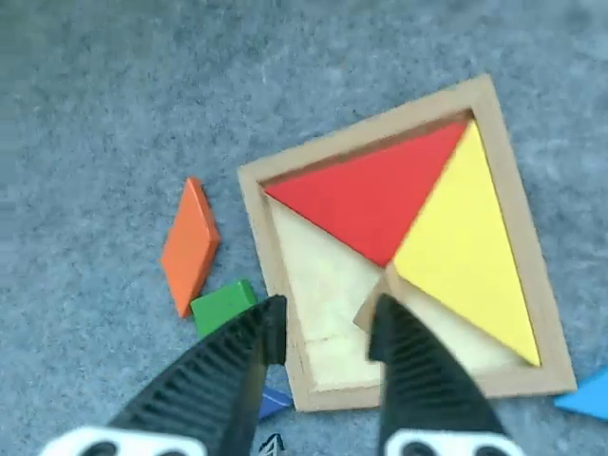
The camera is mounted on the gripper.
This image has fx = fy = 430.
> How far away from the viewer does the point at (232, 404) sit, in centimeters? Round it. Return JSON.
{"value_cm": 8}
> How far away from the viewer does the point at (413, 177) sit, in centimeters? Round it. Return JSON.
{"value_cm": 18}
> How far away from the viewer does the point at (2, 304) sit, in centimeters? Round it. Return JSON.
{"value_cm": 30}
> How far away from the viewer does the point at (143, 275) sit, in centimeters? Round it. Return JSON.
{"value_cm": 25}
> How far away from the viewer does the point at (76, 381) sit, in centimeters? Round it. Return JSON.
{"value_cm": 27}
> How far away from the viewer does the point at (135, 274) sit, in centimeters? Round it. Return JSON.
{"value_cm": 25}
